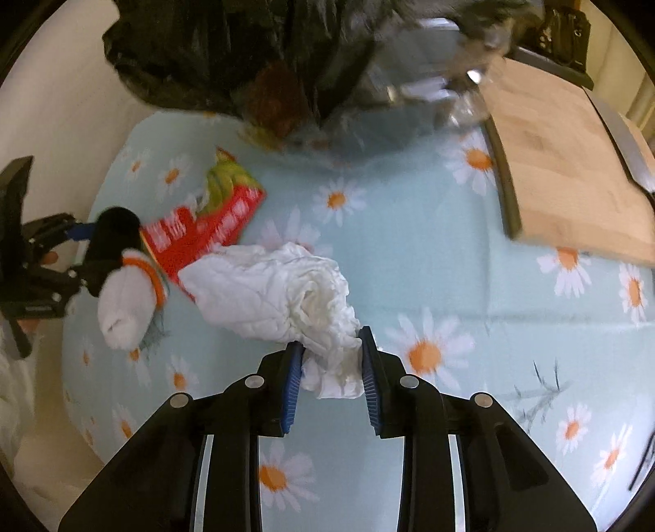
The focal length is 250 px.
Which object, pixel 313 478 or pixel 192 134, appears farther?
pixel 192 134

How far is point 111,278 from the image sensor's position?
0.141 metres

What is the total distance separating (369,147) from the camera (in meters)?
0.128

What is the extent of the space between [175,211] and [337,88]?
17.7 centimetres

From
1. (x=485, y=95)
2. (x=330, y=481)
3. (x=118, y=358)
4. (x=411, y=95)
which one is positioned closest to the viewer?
(x=411, y=95)

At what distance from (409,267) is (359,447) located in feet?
0.373

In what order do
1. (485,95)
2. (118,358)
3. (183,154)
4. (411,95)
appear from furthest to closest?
(183,154) > (118,358) > (485,95) > (411,95)

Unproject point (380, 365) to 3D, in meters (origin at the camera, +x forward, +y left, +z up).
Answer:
(0.081, -0.018, -0.032)

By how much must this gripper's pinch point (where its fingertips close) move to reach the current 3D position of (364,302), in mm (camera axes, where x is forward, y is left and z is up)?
(18, -22, 19)

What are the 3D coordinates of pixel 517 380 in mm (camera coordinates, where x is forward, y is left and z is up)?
(110, -116, -66)

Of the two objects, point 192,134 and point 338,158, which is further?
point 192,134

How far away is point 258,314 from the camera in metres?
0.100

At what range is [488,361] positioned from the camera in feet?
0.390

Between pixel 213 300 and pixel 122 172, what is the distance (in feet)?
1.284

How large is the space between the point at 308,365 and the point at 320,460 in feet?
0.270

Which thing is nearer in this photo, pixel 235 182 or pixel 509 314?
pixel 509 314

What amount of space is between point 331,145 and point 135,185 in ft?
0.994

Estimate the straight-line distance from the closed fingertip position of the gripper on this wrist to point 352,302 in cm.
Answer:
3.1

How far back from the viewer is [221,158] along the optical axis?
18.0 centimetres

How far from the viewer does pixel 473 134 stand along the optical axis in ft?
0.521

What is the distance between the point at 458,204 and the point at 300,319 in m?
0.128

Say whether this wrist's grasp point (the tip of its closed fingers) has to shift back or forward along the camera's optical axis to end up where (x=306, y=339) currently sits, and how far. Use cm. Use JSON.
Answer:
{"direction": "back", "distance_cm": 3.0}

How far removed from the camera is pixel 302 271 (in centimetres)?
10.0

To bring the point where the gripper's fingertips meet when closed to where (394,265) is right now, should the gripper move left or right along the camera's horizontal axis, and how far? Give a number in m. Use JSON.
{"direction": "right", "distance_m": 0.040}

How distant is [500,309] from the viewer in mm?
125

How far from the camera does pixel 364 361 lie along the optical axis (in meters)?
0.094

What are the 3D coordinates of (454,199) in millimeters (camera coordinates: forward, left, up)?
(150, -86, 49)
